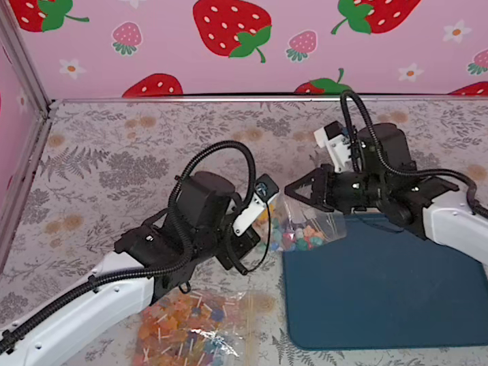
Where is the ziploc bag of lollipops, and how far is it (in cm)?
(190, 338), 86.0 cm
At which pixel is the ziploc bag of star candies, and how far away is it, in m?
(285, 227), 0.934 m
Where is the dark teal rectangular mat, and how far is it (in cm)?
(383, 283), 93.7 cm
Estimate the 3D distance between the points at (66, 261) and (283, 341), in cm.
44.5
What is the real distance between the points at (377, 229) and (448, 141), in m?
0.50
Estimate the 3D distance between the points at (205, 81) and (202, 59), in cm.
8.4
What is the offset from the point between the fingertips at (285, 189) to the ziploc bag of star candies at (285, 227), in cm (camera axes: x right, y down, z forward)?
0.5, 7.7, 7.9
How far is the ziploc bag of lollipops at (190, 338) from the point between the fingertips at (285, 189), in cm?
30.5
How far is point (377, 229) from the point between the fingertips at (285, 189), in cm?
17.1
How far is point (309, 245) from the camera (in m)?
0.90
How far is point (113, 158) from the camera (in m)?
1.14
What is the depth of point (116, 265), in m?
0.55
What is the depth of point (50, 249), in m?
0.99
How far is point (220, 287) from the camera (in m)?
0.94
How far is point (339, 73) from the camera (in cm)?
124.8
